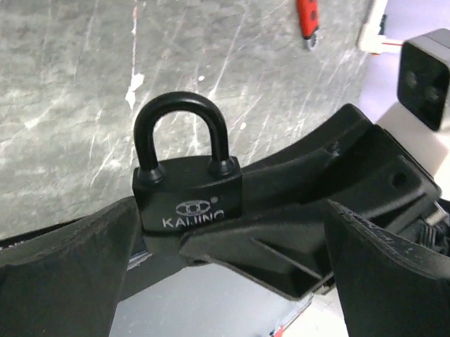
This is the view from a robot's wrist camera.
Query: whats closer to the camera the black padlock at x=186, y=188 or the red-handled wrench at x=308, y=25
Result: the black padlock
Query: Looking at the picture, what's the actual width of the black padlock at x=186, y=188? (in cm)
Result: around 5.1cm
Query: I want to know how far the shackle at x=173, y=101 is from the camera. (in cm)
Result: around 13.0cm
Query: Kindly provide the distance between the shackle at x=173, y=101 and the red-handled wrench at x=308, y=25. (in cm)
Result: around 38.3cm
